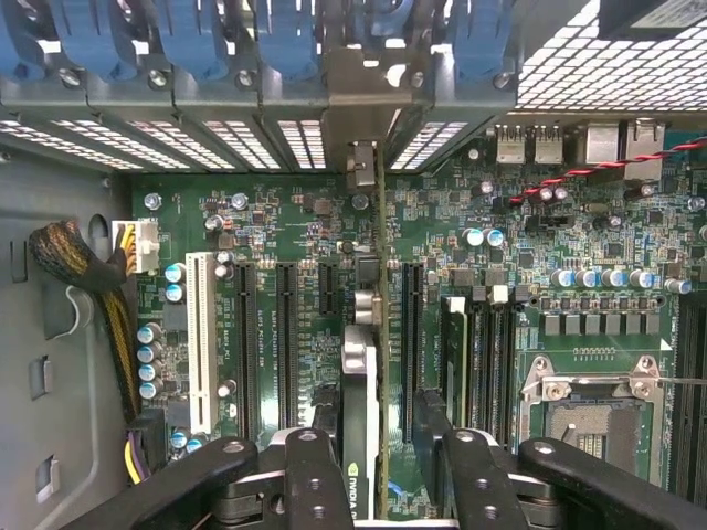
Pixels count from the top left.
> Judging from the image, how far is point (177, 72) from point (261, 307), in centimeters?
13
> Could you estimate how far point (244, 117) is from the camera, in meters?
0.11
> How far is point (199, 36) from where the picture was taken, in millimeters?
89
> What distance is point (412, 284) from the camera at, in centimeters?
21
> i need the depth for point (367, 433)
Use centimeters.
14
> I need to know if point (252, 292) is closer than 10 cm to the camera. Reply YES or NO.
NO.
